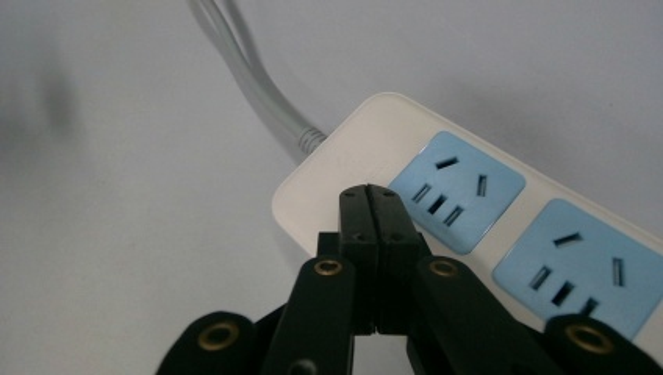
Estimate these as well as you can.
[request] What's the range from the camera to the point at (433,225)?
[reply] 4.3 inches
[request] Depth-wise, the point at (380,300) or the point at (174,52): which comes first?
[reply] the point at (380,300)
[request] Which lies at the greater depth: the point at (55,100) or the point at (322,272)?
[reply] the point at (55,100)
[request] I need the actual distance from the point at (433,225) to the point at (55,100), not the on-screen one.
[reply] 10.9 inches
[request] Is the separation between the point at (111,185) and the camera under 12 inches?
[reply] yes
